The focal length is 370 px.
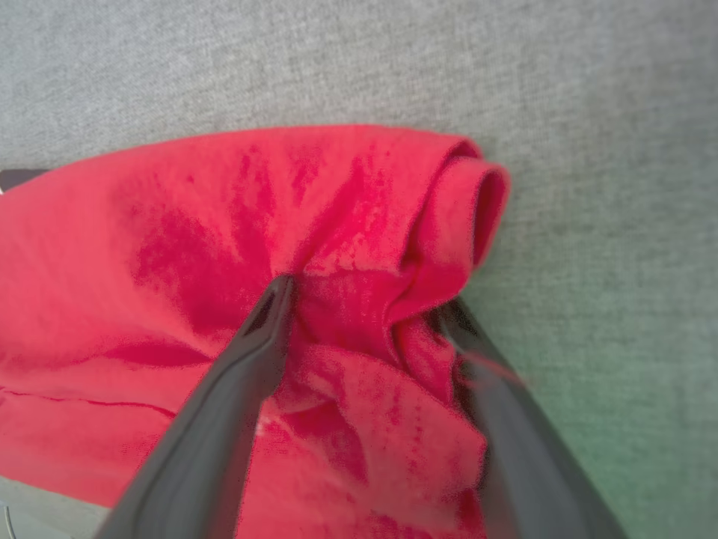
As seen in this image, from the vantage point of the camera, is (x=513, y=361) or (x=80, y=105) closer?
(x=513, y=361)

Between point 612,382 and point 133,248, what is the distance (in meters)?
0.131

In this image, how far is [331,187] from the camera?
8.8cm

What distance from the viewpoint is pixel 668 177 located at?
74 millimetres

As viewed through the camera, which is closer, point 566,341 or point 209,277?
point 566,341

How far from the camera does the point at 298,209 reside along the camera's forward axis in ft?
0.304

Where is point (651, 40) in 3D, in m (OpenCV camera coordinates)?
(0.059, -0.046, 0.071)

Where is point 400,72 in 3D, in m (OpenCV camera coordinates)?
(0.010, -0.048, 0.088)

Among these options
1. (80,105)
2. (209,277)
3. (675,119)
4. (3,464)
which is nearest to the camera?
(675,119)

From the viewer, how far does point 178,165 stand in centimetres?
10.1

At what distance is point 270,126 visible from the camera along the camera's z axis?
0.101m

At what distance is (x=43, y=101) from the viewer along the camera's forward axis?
0.446 feet

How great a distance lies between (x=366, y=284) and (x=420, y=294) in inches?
0.53

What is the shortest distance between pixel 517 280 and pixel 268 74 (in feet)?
0.278

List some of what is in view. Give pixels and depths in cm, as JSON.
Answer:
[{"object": "rolled hem", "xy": [478, 202], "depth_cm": 8.2}, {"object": "garment", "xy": [141, 246], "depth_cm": 10.6}]

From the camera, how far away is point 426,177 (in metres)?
0.077

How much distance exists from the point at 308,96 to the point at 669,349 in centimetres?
10.5

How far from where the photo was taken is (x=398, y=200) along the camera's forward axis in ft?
0.264
